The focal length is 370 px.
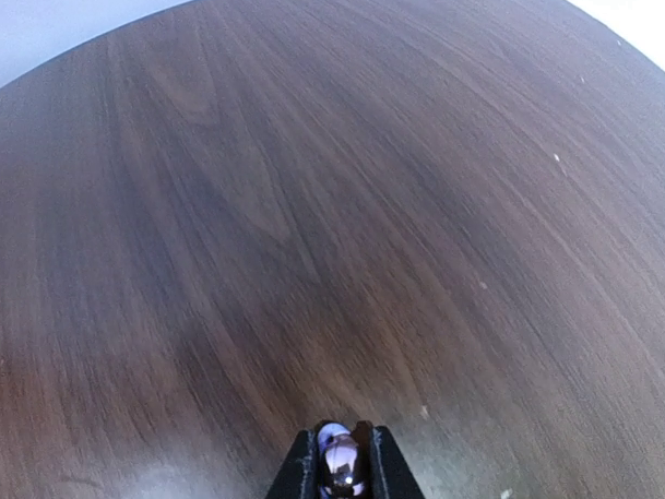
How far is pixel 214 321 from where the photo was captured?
0.372ft

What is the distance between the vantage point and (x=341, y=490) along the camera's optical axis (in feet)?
0.245

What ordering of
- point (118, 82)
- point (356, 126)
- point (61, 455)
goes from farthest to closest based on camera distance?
point (118, 82) > point (356, 126) > point (61, 455)

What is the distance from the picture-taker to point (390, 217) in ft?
0.446

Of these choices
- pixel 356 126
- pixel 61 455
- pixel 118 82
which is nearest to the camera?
pixel 61 455

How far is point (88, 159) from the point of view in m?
0.149

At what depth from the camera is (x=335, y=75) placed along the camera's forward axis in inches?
7.17

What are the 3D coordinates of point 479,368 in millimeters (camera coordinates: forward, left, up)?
(108, -47, -38)

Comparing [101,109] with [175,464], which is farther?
[101,109]

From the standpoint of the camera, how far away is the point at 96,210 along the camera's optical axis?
134 millimetres

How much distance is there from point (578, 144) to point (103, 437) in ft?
0.817

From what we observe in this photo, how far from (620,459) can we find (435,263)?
0.337 ft

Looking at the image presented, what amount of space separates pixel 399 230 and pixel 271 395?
7.2 cm

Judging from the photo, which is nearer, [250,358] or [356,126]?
[250,358]

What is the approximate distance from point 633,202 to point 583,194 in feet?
0.124

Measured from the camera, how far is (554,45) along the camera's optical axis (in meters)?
0.231

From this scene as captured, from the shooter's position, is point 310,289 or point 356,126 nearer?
point 310,289

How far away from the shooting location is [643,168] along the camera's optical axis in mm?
162

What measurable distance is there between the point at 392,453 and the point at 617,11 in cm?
51.6

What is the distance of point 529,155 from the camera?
0.517ft

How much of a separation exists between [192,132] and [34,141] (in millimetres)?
107

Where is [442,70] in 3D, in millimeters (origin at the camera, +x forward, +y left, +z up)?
(191, -64, 103)

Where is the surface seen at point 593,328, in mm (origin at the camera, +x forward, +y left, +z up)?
(114, -98, -30)
